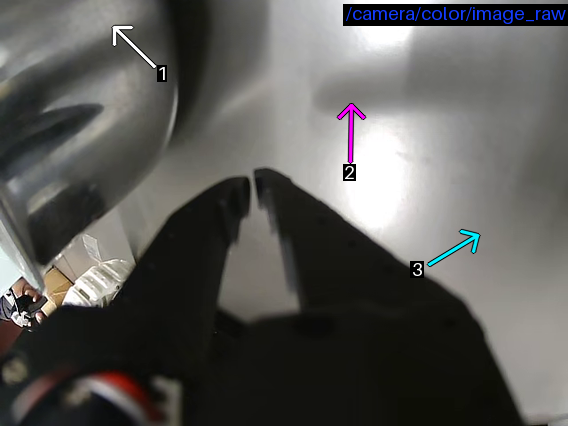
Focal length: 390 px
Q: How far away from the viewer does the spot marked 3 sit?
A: ~12.9 cm
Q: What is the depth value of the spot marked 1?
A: ~10.6 cm
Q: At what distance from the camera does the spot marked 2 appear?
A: ~12.8 cm
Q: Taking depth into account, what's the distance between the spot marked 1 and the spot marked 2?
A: ~8.7 cm
